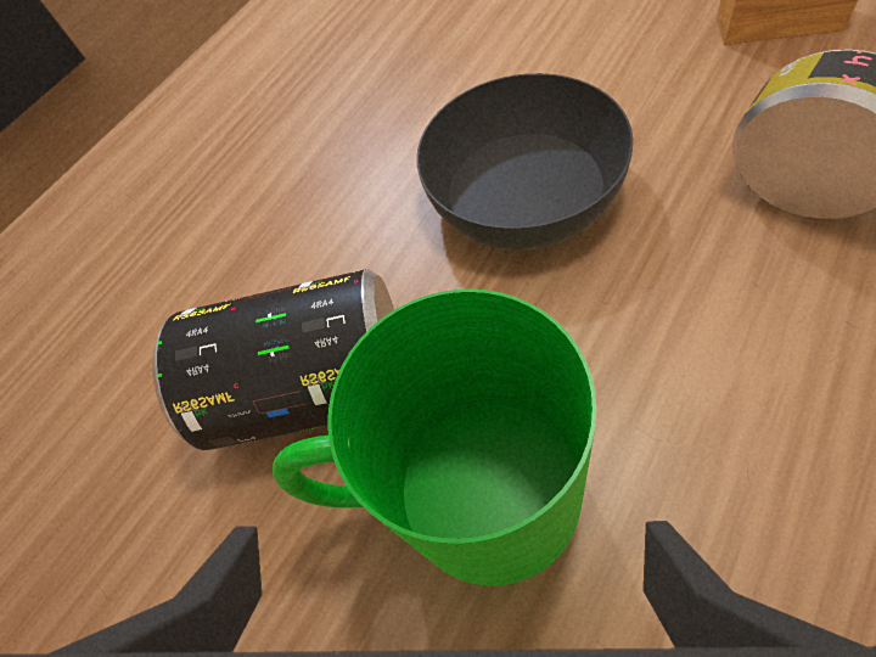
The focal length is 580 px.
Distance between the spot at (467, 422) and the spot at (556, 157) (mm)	193 mm
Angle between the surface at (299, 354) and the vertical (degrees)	61°
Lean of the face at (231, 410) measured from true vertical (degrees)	31°
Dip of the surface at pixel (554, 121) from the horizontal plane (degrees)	59°
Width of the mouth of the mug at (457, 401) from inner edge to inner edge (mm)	87 mm
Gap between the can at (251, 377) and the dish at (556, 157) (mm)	57 mm
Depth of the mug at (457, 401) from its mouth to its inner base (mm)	108 mm
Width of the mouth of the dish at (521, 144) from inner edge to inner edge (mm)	125 mm
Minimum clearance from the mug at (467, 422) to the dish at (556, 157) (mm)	88 mm
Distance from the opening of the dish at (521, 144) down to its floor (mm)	37 mm
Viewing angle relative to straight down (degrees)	32°
